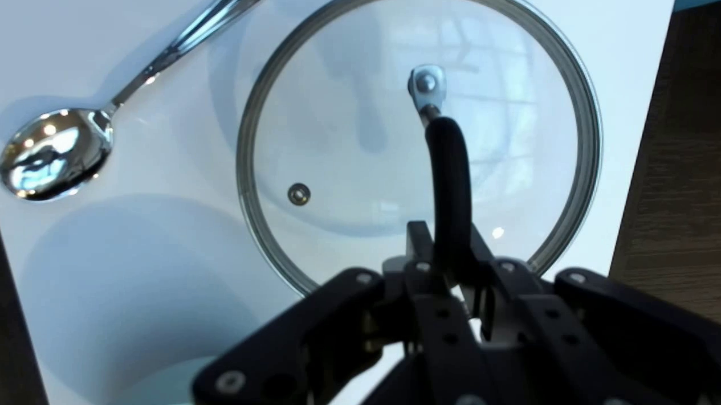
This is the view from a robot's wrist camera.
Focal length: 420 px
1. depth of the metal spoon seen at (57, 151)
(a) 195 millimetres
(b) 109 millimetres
a
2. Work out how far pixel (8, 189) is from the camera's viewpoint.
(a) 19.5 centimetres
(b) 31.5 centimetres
a
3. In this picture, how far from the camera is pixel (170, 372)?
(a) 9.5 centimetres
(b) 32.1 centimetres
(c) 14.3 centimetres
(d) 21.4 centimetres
d
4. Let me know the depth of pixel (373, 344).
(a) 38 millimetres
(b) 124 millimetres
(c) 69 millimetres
b
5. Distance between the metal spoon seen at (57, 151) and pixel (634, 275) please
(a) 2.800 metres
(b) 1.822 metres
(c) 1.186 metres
c
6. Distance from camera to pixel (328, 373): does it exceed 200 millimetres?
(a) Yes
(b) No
b
